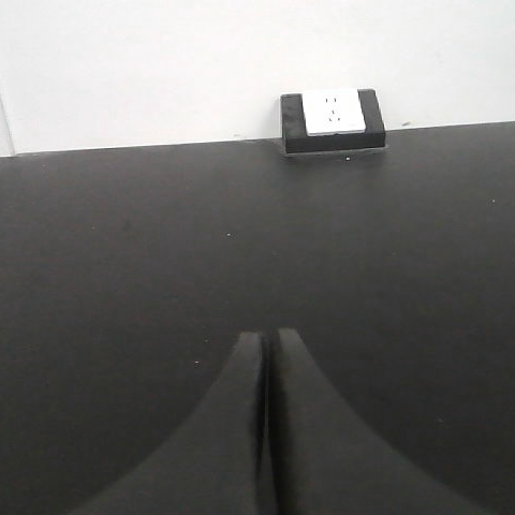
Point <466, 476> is 0.0 centimetres above the table.
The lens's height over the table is 24.8 centimetres.
